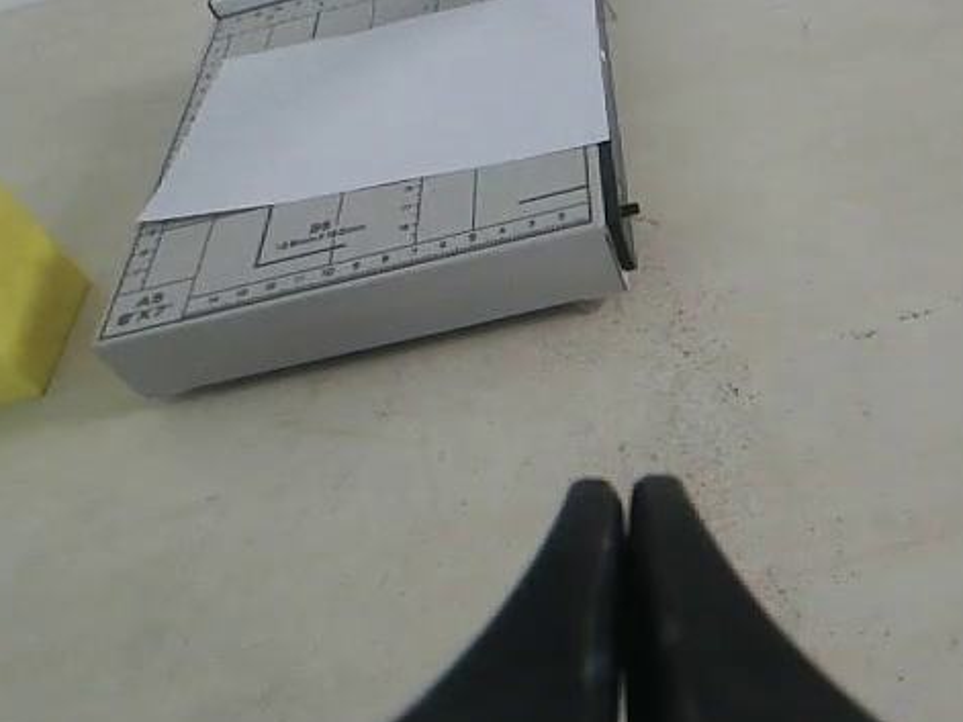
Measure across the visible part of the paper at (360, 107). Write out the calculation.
True size ≈ 17.4 cm
Opposite edges: (183, 143), (600, 60)
Apparent size = √((600 - 183)² + (143 - 60)²) = 425 px
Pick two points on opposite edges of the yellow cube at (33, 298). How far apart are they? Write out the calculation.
True size ≈ 7.1 cm
Opposite edges: (33, 217), (33, 395)
Apparent size = 395 - 217 = 178 px
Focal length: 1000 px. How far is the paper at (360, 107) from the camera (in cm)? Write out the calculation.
Distance from the camera = focal length × true size / apparent size = 1000 × 17.4 / 425 = 40.9 cm
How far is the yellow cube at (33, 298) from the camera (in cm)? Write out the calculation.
Distance from the camera = focal length × true size / apparent size = 1000 × 7.1 / 178 = 39.9 cm
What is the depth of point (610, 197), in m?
0.329
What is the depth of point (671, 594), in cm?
8.9
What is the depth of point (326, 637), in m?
0.286
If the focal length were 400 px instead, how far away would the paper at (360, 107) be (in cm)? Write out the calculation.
Distance from the camera = focal length × true size / apparent size = 400 × 17.4 / 425 = 16.4 cm
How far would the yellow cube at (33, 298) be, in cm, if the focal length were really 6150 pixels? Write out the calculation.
Distance from the camera = focal length × true size / apparent size = 6150 × 7.1 / 178 = 245.3 cm
